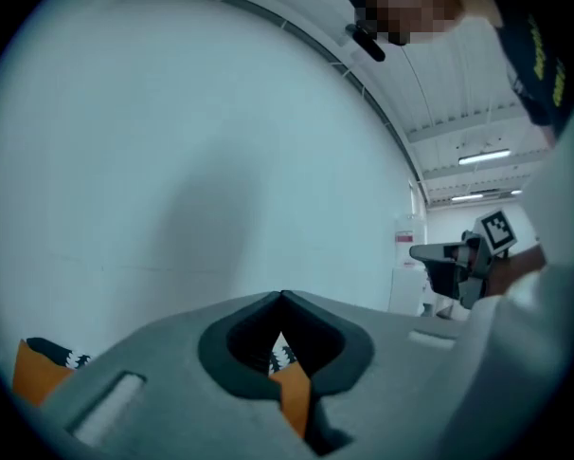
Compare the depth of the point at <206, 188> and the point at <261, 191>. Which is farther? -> point at <261, 191>
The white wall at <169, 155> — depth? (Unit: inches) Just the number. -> 10.8
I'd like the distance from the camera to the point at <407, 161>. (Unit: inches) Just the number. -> 87.9
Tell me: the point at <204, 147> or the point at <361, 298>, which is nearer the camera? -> point at <204, 147>
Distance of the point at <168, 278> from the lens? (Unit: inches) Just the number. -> 10.9
